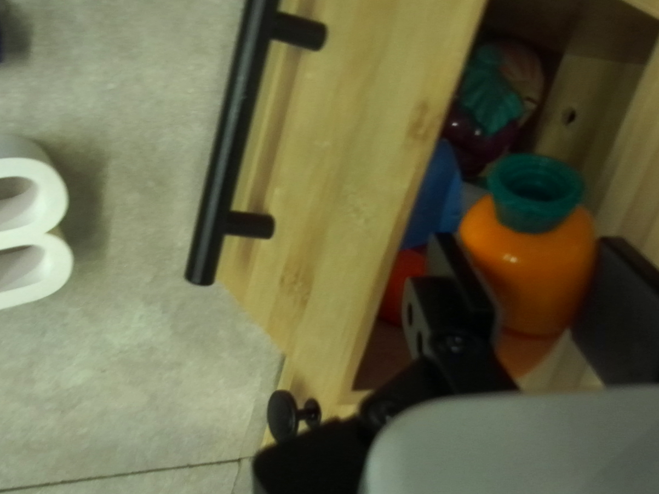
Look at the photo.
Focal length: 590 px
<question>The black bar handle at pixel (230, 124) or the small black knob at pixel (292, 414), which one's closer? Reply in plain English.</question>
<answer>Of the small black knob at pixel (292, 414) and the black bar handle at pixel (230, 124), the lower depth value goes to the black bar handle.</answer>
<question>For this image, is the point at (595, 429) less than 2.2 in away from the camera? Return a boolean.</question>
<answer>false</answer>
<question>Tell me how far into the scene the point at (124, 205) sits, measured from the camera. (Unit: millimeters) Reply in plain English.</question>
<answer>Along the camera's viewing axis, the point at (124, 205) is 290 mm out.</answer>
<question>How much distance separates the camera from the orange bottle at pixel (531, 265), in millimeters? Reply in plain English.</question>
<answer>Seen from the camera, the orange bottle at pixel (531, 265) lies at a depth of 147 mm.</answer>
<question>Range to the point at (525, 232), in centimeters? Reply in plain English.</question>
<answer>Seen from the camera, the point at (525, 232) lies at a depth of 14.8 cm.</answer>
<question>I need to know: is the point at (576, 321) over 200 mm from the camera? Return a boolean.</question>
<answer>false</answer>
